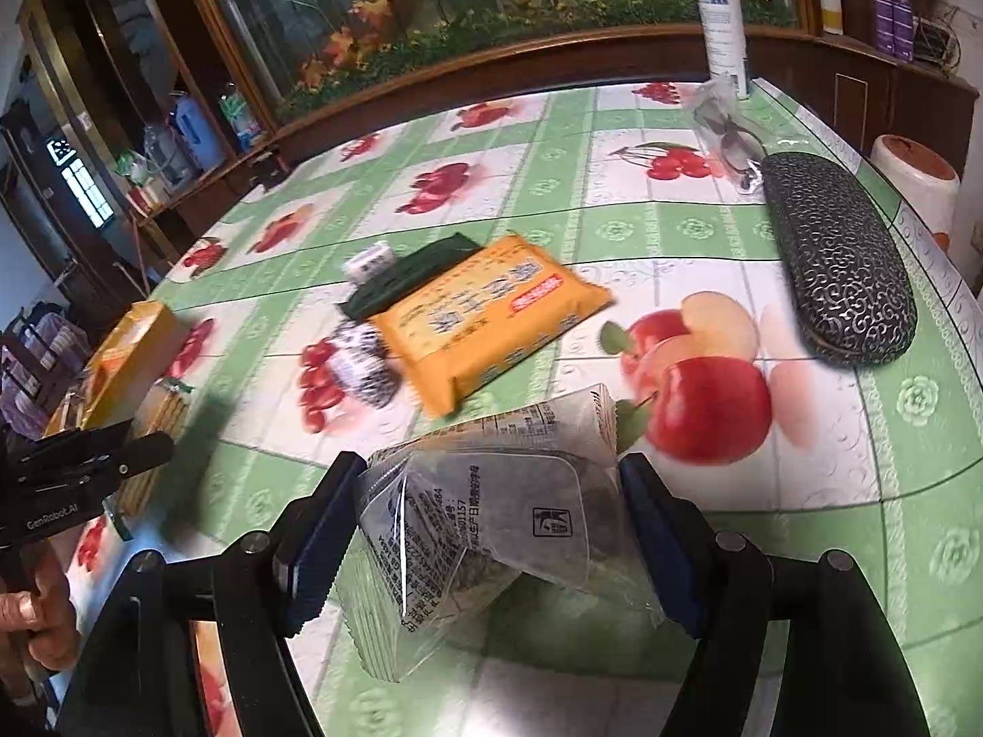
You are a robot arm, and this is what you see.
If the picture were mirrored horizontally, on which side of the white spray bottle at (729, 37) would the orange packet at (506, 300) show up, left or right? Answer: Right
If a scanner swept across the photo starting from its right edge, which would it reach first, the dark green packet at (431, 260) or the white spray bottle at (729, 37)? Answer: The white spray bottle
